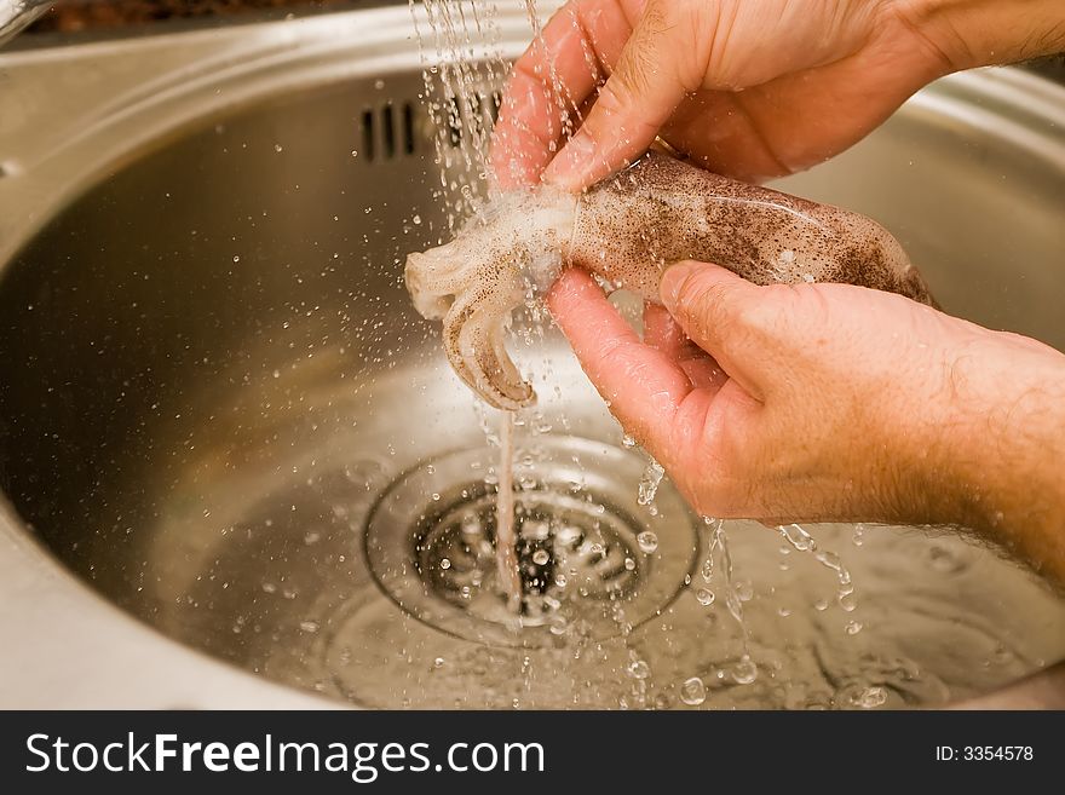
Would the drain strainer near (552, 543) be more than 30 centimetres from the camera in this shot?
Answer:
yes
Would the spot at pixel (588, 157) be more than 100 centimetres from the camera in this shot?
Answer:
no
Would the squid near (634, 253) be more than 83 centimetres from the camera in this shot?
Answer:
no
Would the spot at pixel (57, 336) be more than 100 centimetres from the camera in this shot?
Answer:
no
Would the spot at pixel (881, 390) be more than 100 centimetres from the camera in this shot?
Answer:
no
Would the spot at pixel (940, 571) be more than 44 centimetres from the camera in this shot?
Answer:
yes
